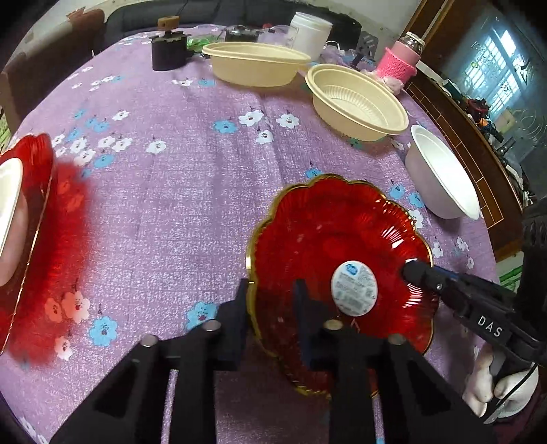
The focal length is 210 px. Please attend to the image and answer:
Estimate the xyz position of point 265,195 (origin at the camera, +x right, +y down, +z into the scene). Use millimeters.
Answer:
(-5, -26, 161)

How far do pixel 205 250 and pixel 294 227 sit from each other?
0.201 feet

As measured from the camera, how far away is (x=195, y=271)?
0.12 metres

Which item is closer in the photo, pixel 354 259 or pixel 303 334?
pixel 303 334

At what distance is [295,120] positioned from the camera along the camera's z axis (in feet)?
0.70

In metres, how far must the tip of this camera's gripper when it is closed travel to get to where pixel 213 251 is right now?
0.04

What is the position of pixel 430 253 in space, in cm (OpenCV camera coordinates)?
(13.6, 2.1, 14.3)

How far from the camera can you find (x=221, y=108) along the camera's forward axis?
196 mm

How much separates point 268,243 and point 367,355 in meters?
0.08

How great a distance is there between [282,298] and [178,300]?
2.50 inches

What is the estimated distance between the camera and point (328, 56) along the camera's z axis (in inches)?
14.62

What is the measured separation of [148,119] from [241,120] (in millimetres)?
101

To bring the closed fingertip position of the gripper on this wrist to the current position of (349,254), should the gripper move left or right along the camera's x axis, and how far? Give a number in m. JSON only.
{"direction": "right", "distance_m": 0.060}

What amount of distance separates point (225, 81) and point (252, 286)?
10.05 inches

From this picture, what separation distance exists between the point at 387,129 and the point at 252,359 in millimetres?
241

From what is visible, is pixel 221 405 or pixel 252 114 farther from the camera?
pixel 252 114

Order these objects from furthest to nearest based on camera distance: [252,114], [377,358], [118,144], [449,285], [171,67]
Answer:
[171,67]
[252,114]
[118,144]
[449,285]
[377,358]

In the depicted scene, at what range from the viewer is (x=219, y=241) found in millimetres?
137

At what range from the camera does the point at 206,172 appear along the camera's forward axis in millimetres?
157

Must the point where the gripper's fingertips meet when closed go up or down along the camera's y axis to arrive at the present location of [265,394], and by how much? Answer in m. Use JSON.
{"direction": "down", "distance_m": 0.067}

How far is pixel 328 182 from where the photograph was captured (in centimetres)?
14.5

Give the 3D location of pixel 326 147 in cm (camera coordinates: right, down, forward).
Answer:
(5.7, -8.9, 20.9)

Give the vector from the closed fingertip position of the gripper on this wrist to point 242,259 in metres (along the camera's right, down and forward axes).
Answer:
(-0.020, -0.015, 0.005)

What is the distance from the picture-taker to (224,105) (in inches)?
7.86

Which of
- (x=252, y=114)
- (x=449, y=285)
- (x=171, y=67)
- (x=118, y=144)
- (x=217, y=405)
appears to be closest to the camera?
(x=217, y=405)

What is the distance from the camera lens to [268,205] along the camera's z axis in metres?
0.16

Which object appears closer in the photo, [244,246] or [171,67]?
[244,246]
